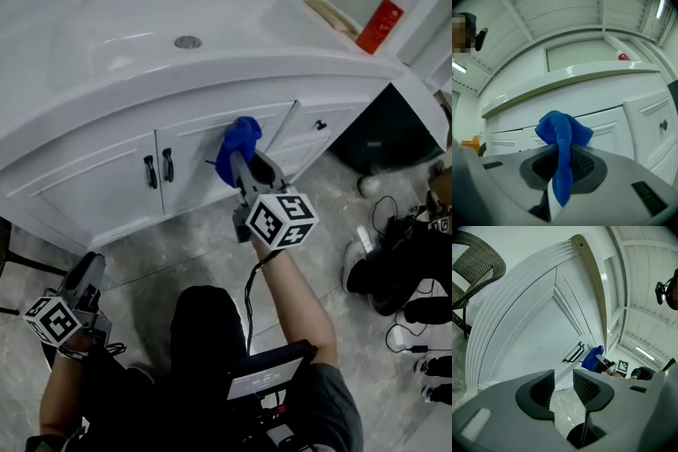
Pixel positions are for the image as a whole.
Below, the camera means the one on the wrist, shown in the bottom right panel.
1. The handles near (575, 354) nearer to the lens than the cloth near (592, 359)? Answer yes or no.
yes
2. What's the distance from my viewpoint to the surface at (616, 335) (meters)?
about 2.523 m
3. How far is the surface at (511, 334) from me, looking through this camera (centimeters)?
about 13.1 cm
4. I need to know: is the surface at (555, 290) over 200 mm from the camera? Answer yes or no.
no
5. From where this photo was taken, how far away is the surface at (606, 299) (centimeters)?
about 20.8 cm
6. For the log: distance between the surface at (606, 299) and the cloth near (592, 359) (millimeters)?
about 313 mm
